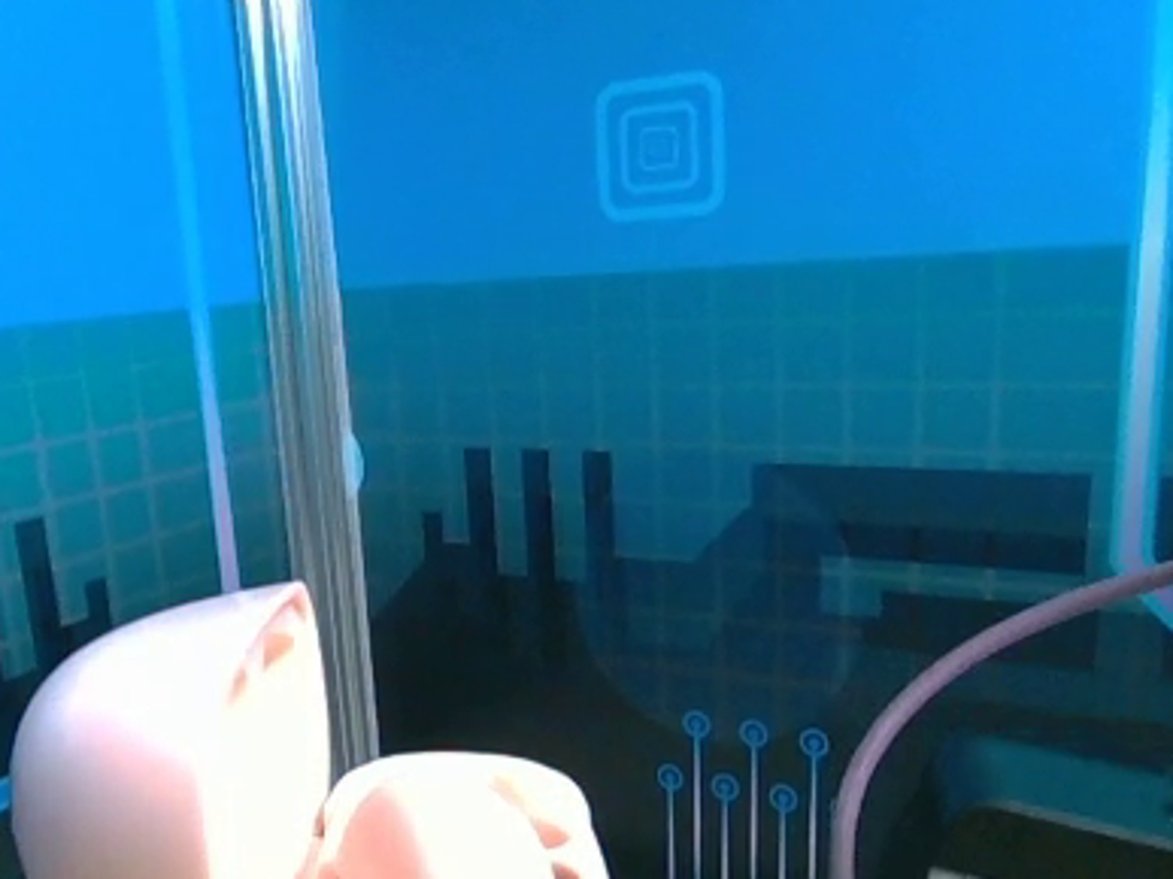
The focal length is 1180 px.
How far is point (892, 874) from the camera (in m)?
0.267
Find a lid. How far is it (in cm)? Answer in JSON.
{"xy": [174, 747], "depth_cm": 6.6}
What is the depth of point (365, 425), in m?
0.821
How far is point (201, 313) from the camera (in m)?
0.757
